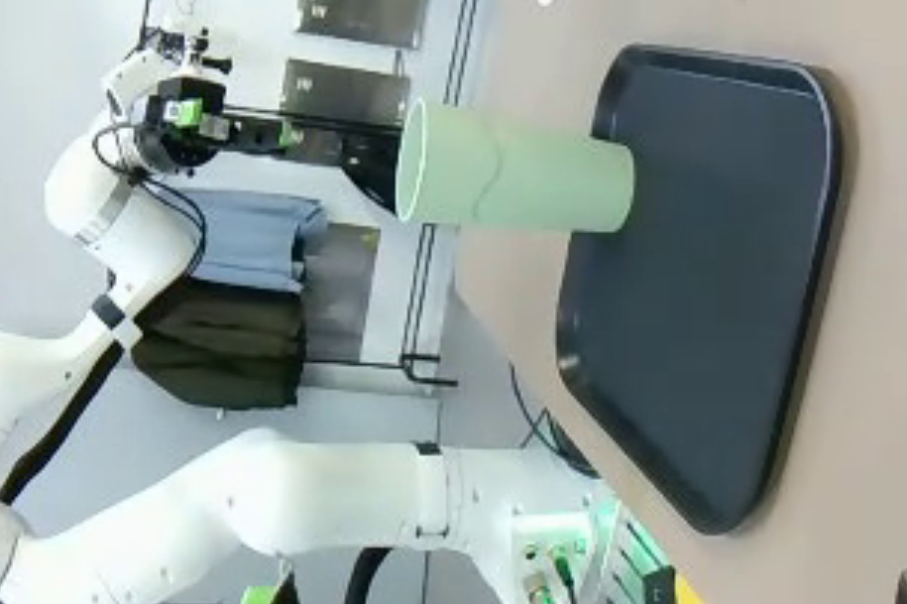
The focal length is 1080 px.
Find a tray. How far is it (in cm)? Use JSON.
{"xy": [682, 322], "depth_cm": 67.3}
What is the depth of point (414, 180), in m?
0.76
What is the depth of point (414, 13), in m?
4.23
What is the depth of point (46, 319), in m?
4.03
